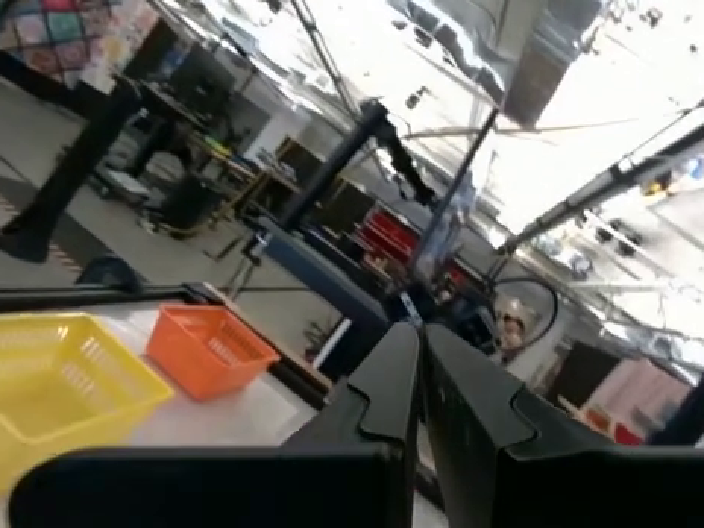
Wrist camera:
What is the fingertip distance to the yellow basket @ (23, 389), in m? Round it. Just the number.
0.40

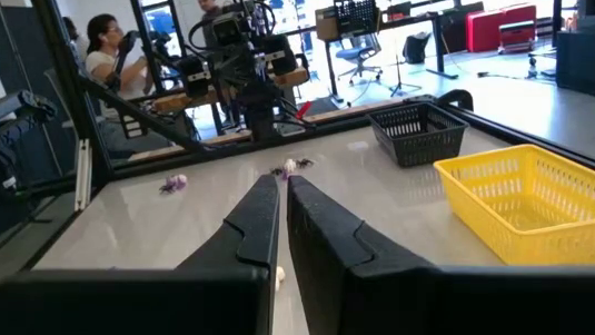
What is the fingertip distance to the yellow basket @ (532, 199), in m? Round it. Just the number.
0.40

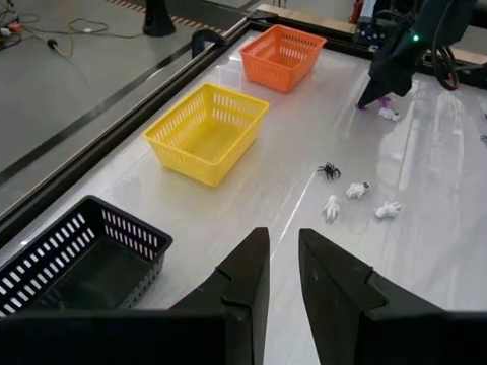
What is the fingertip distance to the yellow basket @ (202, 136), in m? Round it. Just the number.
0.41

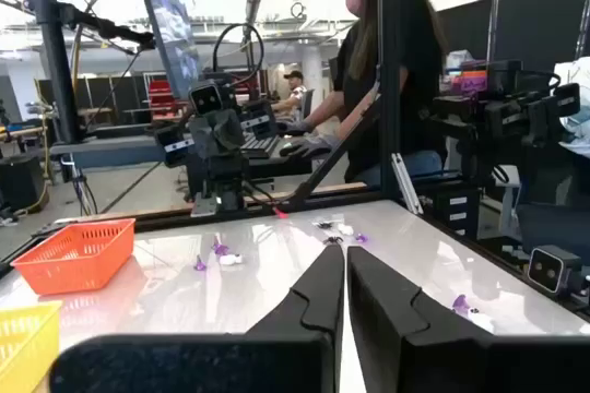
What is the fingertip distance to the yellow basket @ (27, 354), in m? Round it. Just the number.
0.35

